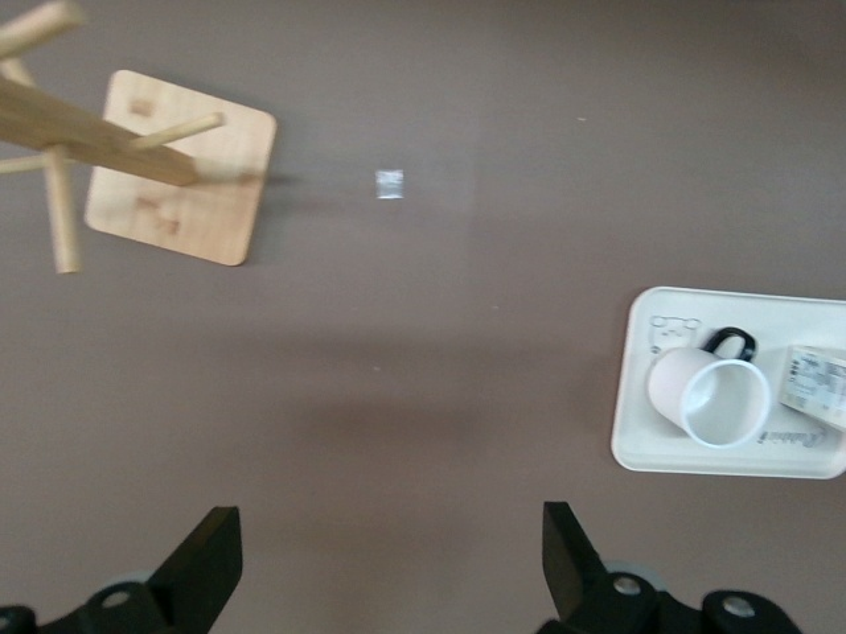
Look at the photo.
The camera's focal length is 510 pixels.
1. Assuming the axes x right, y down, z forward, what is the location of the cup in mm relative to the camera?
(346, 88, 605)
